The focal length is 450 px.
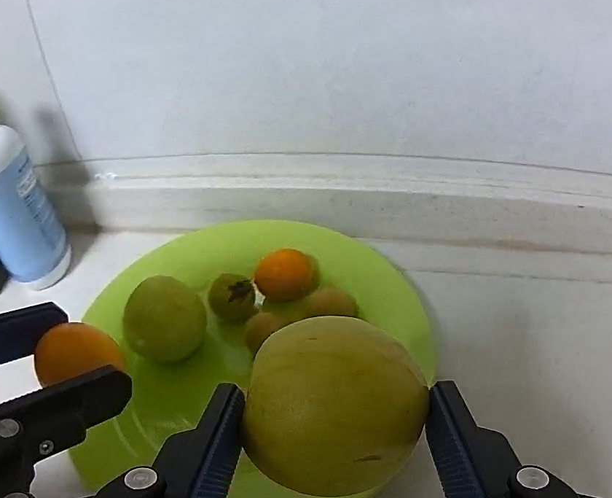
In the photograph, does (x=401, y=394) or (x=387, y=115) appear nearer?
(x=401, y=394)

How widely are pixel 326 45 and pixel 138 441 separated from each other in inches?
9.93

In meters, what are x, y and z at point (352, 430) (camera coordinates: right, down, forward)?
(0.010, 0.042, 0.098)

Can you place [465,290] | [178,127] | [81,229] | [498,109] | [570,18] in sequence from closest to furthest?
[570,18] → [498,109] → [465,290] → [178,127] → [81,229]

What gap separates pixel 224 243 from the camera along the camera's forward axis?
315 millimetres

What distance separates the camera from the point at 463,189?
0.291 m

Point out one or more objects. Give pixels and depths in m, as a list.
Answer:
- bottles (9, 207): 0.270 m
- big yellow-green fruit (336, 404): 0.099 m

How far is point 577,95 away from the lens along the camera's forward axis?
0.235 metres

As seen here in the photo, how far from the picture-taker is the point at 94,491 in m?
0.187

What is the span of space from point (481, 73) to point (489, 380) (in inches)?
7.22

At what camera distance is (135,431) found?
0.224 metres

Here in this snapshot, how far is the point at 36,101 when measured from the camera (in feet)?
1.011

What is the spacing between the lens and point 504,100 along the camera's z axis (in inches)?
9.90

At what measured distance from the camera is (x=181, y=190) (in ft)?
1.090

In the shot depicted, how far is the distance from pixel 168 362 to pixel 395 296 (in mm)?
140

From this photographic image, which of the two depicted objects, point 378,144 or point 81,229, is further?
point 81,229

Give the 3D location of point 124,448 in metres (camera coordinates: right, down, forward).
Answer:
(-0.100, 0.106, 0.213)

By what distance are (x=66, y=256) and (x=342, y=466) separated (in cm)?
31.5
